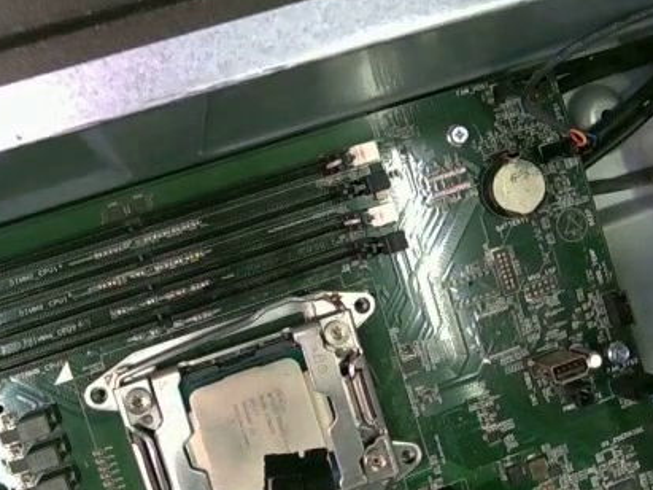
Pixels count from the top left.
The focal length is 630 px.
does the cpu at [253, 422] sit further than 11 inches away from the lens
No

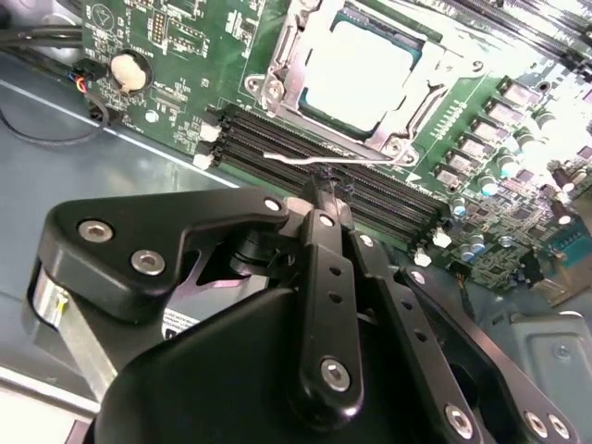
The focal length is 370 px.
does the cpu cover at [278, 88] sit further than 3 inches away from the lens
Yes

